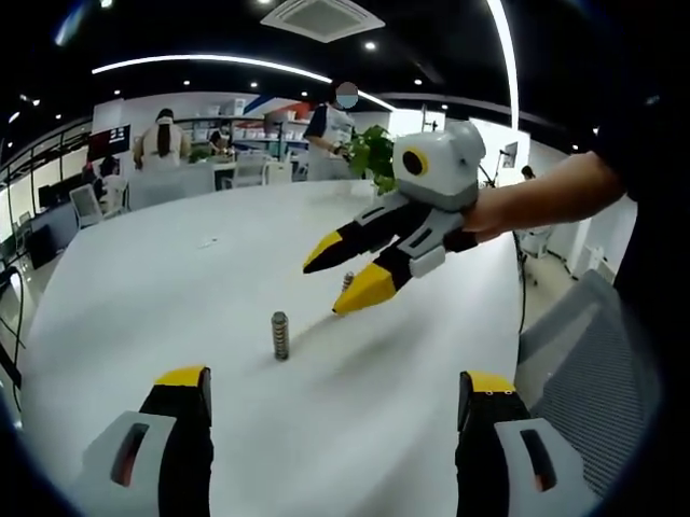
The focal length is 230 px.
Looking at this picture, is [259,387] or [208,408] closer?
[208,408]

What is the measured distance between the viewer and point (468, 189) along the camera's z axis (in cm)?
17.0

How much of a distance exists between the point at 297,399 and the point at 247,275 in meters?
0.228

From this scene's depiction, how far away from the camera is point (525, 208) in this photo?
18.5cm

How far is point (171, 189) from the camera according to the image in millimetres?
783

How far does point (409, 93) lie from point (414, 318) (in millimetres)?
5743

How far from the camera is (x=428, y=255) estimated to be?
6.74 inches

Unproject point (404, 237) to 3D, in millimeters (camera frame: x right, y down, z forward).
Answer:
(62, -30, 217)

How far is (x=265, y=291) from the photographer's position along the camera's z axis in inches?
12.41

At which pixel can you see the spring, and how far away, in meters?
[281,335], 0.202 meters

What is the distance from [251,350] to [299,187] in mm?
1030

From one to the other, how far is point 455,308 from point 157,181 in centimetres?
117.2

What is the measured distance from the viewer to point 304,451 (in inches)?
5.20

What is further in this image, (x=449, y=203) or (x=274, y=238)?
(x=274, y=238)

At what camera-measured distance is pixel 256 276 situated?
1.137 feet

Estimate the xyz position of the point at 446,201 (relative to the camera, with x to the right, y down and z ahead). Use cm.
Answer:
(9.0, -5.6, 17.6)

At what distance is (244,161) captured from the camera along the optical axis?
96.54 inches
